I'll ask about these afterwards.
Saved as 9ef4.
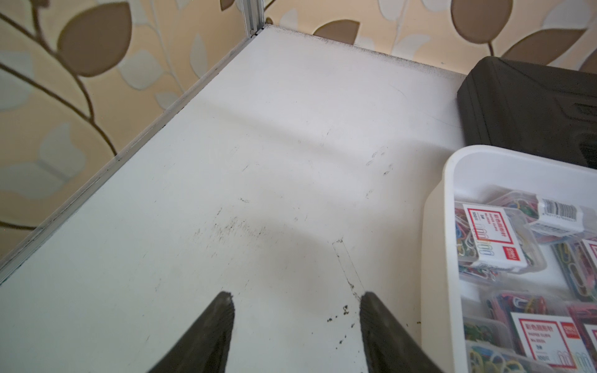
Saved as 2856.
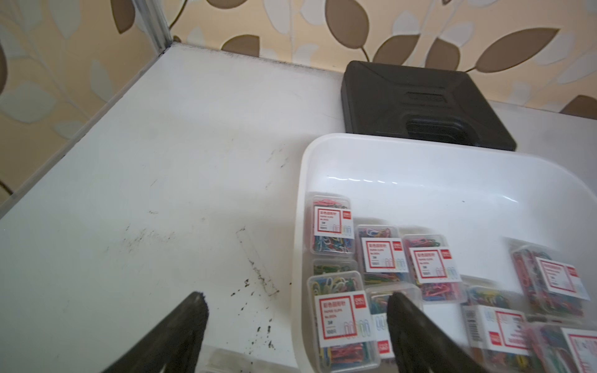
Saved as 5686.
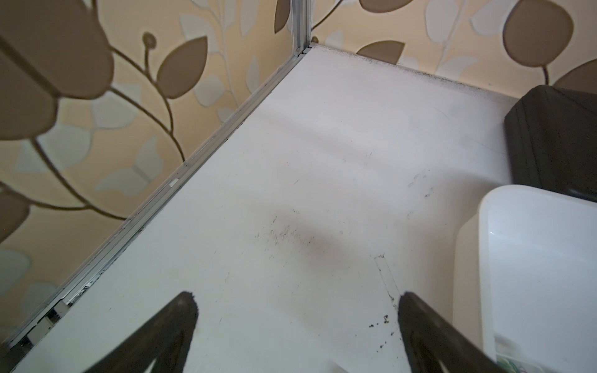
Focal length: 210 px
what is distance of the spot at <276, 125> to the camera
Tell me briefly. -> The depth of the spot at <276, 125> is 36.9 cm.
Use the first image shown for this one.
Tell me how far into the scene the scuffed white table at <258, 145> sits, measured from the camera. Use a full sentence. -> The depth of the scuffed white table at <258, 145> is 29.1 cm.
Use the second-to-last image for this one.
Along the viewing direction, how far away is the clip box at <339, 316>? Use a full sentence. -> The distance from the camera to the clip box at <339, 316> is 17.6 cm.
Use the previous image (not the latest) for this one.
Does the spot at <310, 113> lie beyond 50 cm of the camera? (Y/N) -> N.
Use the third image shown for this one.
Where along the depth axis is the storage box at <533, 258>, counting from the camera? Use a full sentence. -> The storage box at <533, 258> appears at a camera distance of 23.8 cm.
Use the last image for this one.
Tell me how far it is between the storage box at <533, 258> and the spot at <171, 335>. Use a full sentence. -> The straight-line distance between the storage box at <533, 258> and the spot at <171, 335> is 35.5 cm.
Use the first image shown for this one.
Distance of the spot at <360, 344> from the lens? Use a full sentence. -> The spot at <360, 344> has a depth from the camera of 18.1 cm.
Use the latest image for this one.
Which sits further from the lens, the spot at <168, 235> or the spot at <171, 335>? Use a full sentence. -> As for the spot at <171, 335> and the spot at <168, 235>, the farther away is the spot at <168, 235>.
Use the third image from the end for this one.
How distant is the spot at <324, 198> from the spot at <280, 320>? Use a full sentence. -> The straight-line distance between the spot at <280, 320> and the spot at <324, 198> is 12.7 cm.
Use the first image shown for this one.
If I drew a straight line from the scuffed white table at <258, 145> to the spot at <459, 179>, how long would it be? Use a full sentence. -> In the real scene, the scuffed white table at <258, 145> and the spot at <459, 179> are separated by 24.1 cm, point to point.
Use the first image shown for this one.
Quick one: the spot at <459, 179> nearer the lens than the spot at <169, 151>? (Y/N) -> Y.
